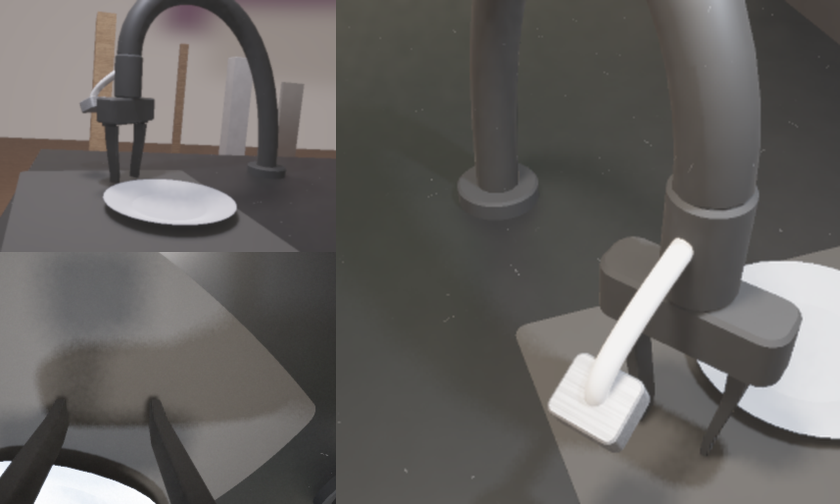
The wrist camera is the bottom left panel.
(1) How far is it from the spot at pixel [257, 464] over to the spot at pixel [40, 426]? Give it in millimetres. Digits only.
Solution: 185
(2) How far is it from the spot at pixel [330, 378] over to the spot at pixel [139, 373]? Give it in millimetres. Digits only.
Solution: 156
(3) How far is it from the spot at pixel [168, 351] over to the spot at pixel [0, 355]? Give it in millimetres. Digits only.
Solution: 100
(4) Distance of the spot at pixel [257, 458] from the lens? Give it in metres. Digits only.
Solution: 0.208
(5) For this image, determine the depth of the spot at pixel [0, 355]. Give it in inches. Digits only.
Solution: 4.8
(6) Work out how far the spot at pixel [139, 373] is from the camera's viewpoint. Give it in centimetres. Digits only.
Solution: 14.5
